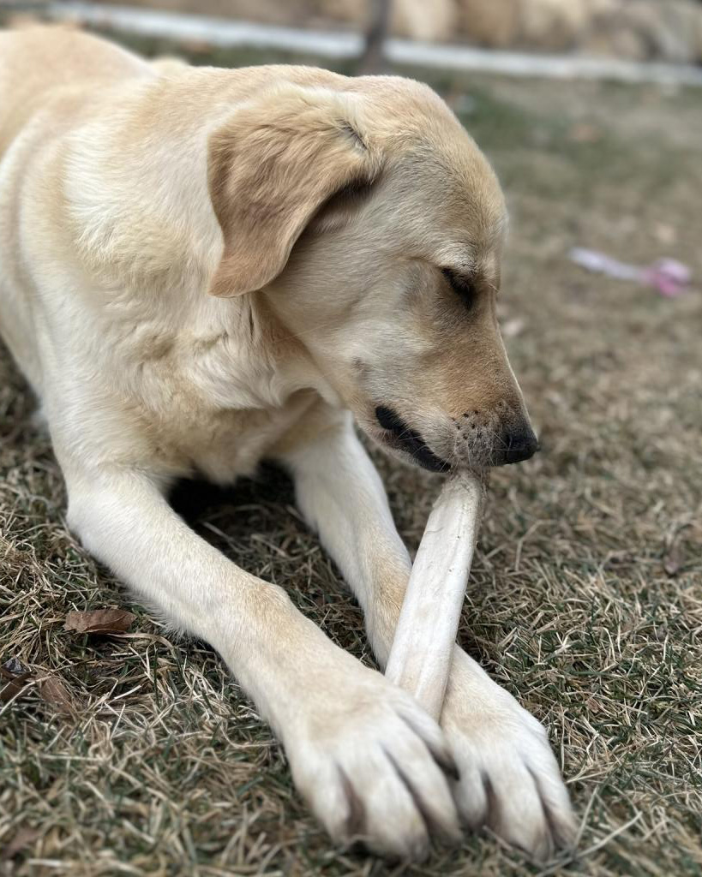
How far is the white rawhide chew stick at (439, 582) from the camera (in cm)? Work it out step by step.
Edge pixels: (464, 471), (417, 703)
Physical span ~ 12.8 cm
Span in pixels = sqrt((464 - 417)**2 + (703 - 471)**2) = 237 px
Focal length ~ 1040 px
Depth = focal length * physical span / span in pixels = 1040 * 12.8 / 237 = 56.2 cm
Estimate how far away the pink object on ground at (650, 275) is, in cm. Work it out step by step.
Edge pixels: (573, 248), (688, 284)
Physical span ~ 16.4 cm
Span in pixels = sqrt((688 - 573)**2 + (284 - 248)**2) = 121 px
Depth = focal length * physical span / span in pixels = 1040 * 16.4 / 121 = 141.0 cm
